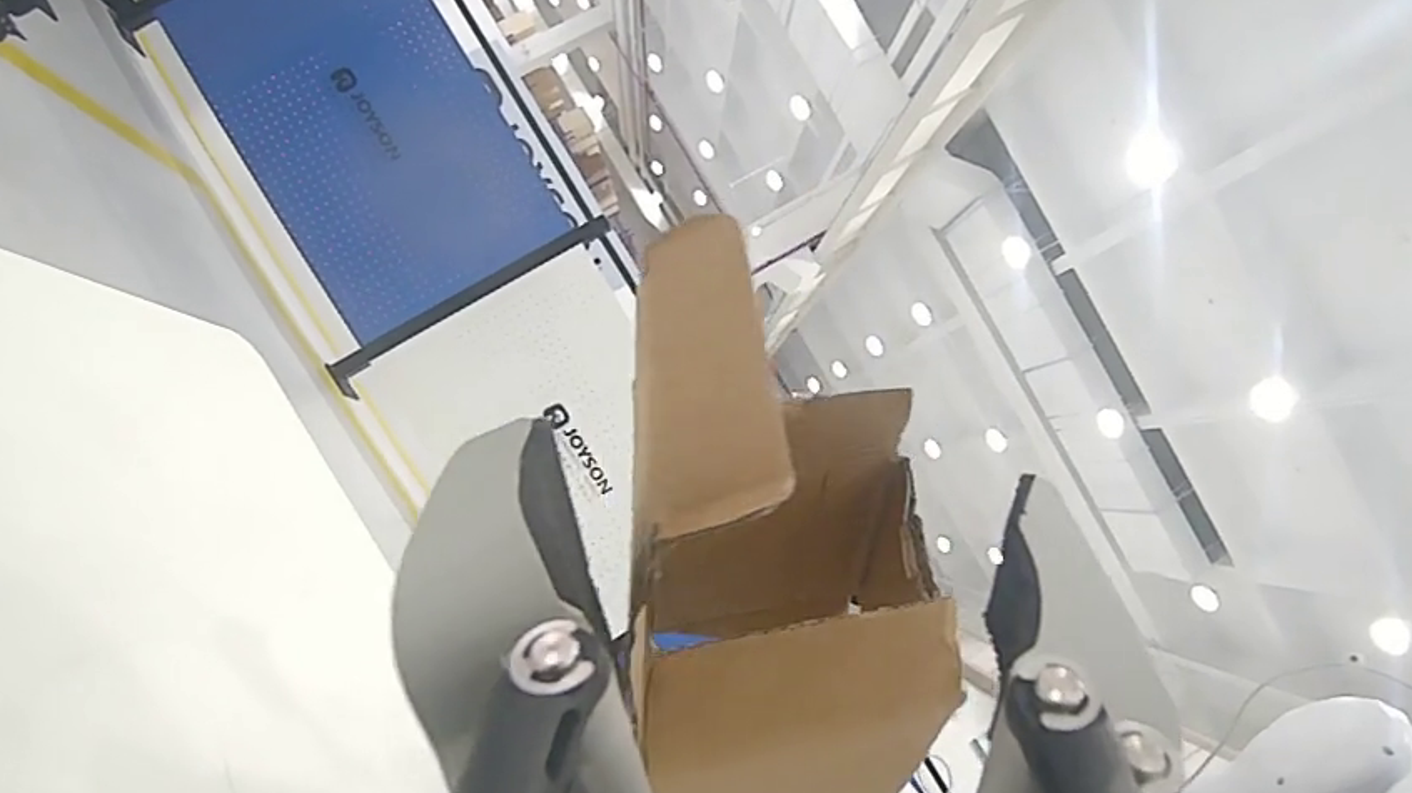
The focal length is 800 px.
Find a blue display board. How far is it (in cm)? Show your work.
Position in the image: (319, 49)
Endpoints: (259, 182), (465, 58)
Span in the image = sqrt((465 - 259)^2 + (182 - 58)^2) = 240 px
Actual span ≈ 87.5 cm
Depth = focal length * actual span / span in the image = 800 * 87.5 / 240 = 291.7 cm
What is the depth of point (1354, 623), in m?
5.031
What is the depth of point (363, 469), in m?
2.669
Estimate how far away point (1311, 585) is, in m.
5.188
